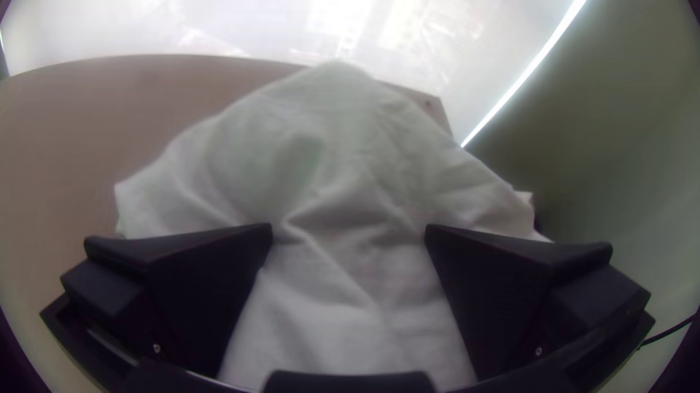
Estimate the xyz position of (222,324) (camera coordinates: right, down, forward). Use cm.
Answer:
(-4.1, 5.1, 6.1)

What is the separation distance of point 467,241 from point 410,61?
43.6 centimetres

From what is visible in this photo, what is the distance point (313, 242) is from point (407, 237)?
4.1 cm

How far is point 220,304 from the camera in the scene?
6.2 centimetres

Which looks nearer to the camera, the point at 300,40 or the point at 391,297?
the point at 391,297

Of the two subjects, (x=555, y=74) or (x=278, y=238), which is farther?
(x=555, y=74)

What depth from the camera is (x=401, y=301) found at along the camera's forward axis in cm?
9.3

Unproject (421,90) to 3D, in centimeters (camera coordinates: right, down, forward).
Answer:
(15.0, -16.1, 49.6)

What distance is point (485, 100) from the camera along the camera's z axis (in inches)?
19.95

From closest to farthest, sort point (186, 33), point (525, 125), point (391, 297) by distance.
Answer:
point (391, 297), point (186, 33), point (525, 125)

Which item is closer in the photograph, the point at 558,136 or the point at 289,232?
the point at 289,232

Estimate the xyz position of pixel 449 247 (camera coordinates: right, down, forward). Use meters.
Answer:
(0.036, 0.030, 0.084)

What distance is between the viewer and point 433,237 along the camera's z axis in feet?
0.317

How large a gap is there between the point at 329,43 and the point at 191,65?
0.273m

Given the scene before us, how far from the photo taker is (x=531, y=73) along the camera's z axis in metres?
0.416

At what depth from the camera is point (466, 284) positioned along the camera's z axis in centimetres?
7.1

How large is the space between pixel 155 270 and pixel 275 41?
0.450 metres

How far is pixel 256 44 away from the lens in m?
0.402

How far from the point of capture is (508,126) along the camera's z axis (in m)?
0.511

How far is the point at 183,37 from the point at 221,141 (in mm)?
437

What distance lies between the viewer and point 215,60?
203 millimetres

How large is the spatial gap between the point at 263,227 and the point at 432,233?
0.069m

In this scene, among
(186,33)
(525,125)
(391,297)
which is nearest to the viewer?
(391,297)
